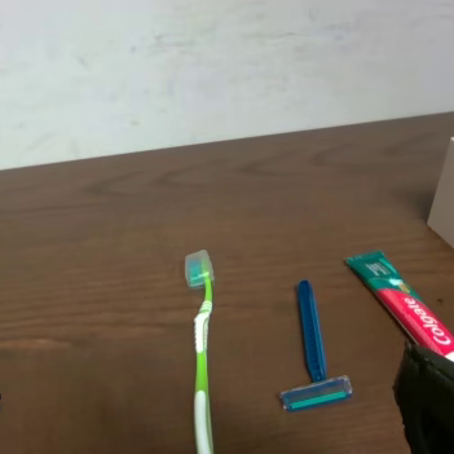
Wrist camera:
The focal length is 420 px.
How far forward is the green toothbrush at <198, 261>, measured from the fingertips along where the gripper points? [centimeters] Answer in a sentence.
Counting only the direction the gripper points, the green toothbrush at <198, 261> is ahead of the jaw tips by 24.9cm.

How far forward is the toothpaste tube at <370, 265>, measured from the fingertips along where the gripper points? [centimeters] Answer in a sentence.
Counting only the direction the gripper points, the toothpaste tube at <370, 265> is ahead of the jaw tips by 22.9cm.

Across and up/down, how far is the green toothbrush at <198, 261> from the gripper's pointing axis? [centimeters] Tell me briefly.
It's 0.9cm to the right and 12.4cm down.

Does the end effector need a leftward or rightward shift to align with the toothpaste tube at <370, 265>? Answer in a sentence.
The lateral correction needed for the toothpaste tube at <370, 265> is to the right.

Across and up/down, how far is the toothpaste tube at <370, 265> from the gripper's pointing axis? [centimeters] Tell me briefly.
Go 15.3cm to the right and 11.5cm down.

